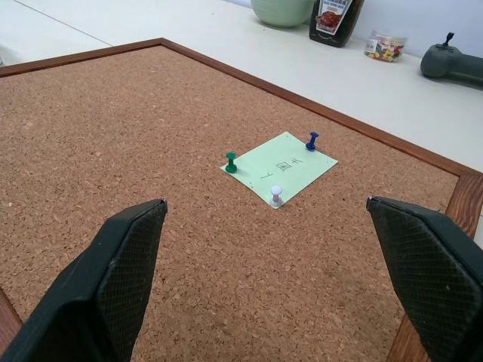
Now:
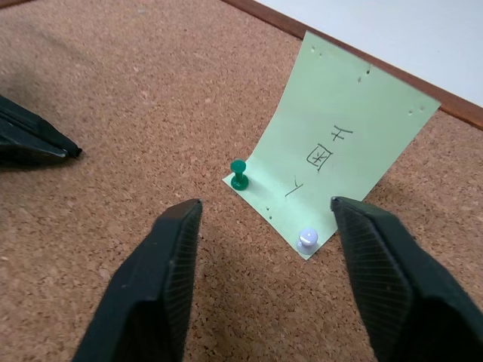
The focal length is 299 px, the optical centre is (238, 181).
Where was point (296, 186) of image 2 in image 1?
[268, 174]
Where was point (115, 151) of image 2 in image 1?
[145, 151]
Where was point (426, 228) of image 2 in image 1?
[351, 195]
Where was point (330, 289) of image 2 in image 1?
[291, 223]
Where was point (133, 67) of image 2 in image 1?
[152, 105]
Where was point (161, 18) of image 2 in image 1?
[168, 76]
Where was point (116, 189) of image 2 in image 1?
[149, 171]
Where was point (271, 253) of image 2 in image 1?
[253, 205]
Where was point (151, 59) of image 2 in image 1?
[164, 100]
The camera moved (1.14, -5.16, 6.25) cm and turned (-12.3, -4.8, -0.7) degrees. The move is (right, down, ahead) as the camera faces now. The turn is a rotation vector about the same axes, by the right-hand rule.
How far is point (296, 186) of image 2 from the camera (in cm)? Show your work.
In image 1: (268, 174)
Lens distortion: small
With the camera's turn undone = (268, 174) rotated by (12.3, 4.8, 0.7) degrees = (295, 108)
Parallax in y = 108 - 186 = -78 px
Pixels from centre = 108 - 181 = -73 px
Depth = (focal length × move down - pixels from centre × move ahead) / parallax = (299 × (-5.16) - (-73) × 6.25) / (-78) = (-1542.84 - (-456.25)) / (-78) = -1086.59 / (-78) = 13.9 cm
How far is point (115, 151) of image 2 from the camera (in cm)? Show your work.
In image 1: (145, 151)
Lens distortion: small
With the camera's turn undone = (145, 151) rotated by (12.3, 4.8, 0.7) degrees = (169, 84)
Parallax in y = 84 - 151 = -67 px
Pixels from centre = 84 - 181 = -97 px
Depth = (focal length × move down - pixels from centre × move ahead) / parallax = (299 × (-5.16) - (-97) × 6.25) / (-67) = (-1542.84 - (-606.25)) / (-67) = -936.59 / (-67) = 14.0 cm
